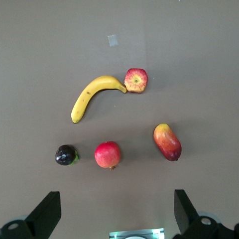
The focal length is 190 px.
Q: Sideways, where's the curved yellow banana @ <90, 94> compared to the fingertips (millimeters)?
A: Maybe 105 mm to the left.
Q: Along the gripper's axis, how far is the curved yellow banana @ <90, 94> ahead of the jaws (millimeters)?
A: Approximately 396 mm.
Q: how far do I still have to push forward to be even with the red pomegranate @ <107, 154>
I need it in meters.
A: Something like 0.389 m.
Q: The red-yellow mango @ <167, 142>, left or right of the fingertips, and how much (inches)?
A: Looks like 4.6 in to the right.
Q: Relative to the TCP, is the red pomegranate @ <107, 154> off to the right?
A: Nope
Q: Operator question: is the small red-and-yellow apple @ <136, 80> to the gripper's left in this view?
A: Nope
